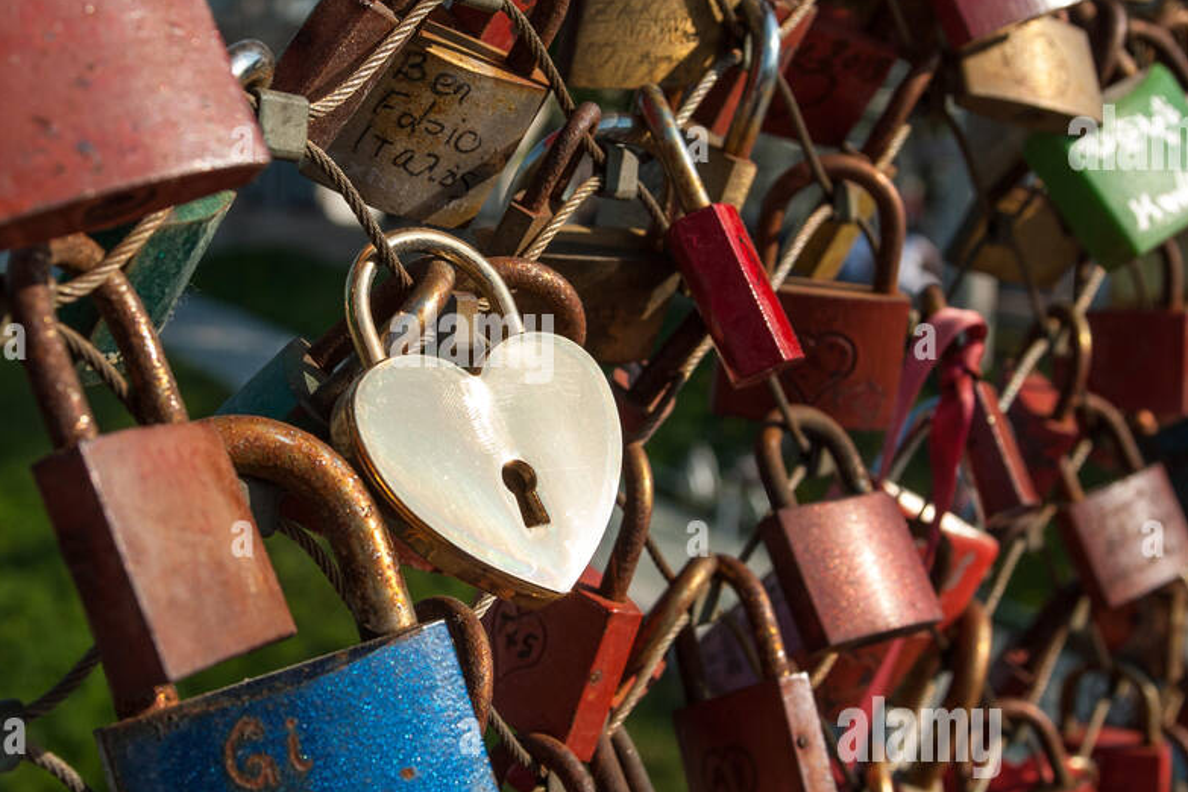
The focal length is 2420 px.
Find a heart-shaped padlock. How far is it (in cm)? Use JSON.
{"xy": [483, 442], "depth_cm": 36.1}
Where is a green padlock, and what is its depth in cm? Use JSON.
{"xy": [1135, 169], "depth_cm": 52.5}
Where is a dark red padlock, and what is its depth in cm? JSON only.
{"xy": [40, 50], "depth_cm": 29.7}
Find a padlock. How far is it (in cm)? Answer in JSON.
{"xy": [316, 783], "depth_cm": 31.7}
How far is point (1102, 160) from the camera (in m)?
0.516
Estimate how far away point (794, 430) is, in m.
0.453
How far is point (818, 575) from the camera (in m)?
0.435
